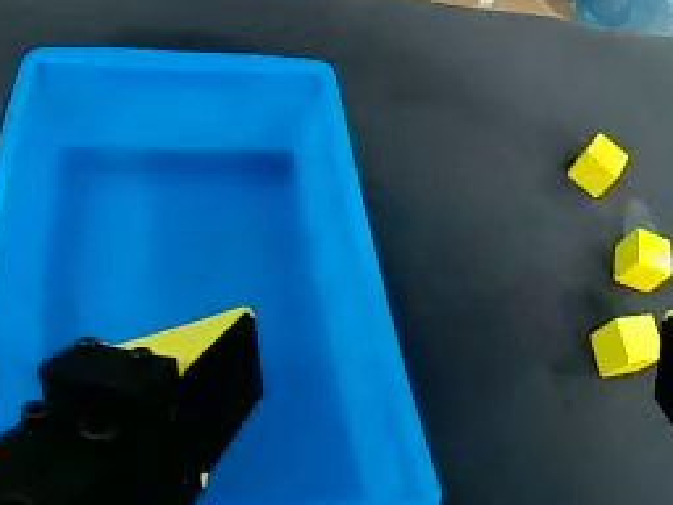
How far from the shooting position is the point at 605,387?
30.9 cm

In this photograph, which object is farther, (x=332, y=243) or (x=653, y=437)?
(x=653, y=437)

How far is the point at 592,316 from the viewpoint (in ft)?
1.091

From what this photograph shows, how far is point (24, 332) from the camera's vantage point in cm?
23.0

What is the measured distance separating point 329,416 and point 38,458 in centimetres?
21.4

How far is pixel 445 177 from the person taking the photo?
0.361 metres

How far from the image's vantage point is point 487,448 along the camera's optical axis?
10.98 inches

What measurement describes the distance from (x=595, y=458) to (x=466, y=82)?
292mm

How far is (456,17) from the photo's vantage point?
447 millimetres

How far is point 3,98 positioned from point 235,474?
26.1 centimetres

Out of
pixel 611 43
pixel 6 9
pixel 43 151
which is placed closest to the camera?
pixel 43 151

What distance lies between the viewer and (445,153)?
37.1 cm

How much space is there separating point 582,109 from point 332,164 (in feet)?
0.919

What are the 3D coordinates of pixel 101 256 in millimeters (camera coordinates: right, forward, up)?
(-126, 278, -8)

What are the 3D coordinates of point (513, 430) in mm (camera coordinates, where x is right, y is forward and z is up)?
(92, 287, -102)

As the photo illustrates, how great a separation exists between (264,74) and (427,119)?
0.149m

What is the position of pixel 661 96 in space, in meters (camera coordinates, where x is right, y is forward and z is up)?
(0.327, 0.474, 0.149)

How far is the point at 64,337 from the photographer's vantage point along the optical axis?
254 mm

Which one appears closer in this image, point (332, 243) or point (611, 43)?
point (332, 243)

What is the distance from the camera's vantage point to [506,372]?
0.303 meters

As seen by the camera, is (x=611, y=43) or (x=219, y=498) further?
(x=611, y=43)

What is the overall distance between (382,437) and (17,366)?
161 millimetres

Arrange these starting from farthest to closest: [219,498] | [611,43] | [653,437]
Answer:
[611,43] > [653,437] > [219,498]
